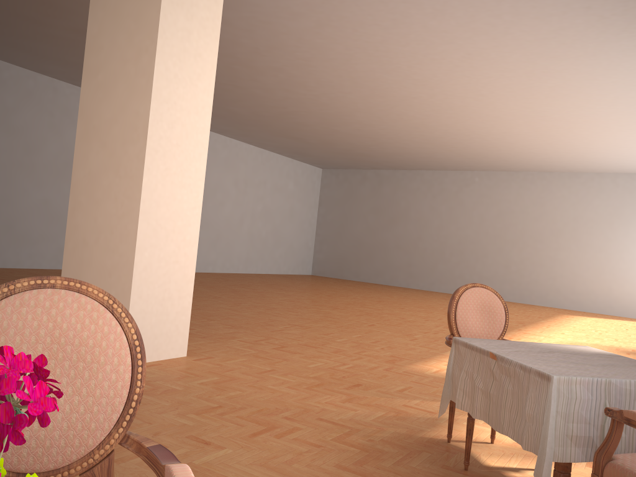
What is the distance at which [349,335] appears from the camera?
6.88 meters

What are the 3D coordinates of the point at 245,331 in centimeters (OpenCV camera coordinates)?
(-84, 99, 635)

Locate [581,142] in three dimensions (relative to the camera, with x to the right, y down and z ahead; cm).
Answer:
(591, -231, 1237)

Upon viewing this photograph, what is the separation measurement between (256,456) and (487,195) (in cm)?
1594

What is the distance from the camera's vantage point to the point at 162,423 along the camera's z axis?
3.01 metres

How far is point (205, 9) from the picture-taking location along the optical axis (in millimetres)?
4581

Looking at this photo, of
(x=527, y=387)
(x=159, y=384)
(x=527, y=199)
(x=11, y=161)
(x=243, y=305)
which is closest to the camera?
(x=527, y=387)

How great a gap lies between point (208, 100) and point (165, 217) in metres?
1.10

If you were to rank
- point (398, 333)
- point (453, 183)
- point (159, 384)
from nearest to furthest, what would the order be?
point (159, 384) < point (398, 333) < point (453, 183)

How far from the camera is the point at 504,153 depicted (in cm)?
1439

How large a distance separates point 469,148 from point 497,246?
4.15m

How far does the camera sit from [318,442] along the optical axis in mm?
2973

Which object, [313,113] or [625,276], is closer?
[313,113]

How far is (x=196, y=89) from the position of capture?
180 inches

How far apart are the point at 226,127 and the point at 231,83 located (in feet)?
13.9

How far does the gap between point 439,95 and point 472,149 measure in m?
4.77

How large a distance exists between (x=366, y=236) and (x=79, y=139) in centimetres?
1538

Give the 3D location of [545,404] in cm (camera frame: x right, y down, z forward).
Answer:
(82, 57, 199)

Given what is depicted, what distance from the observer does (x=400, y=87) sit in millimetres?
9717

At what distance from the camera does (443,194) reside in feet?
59.6

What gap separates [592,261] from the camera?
15.7 metres

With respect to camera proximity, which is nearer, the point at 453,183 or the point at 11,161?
the point at 11,161

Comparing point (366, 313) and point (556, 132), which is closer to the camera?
point (366, 313)
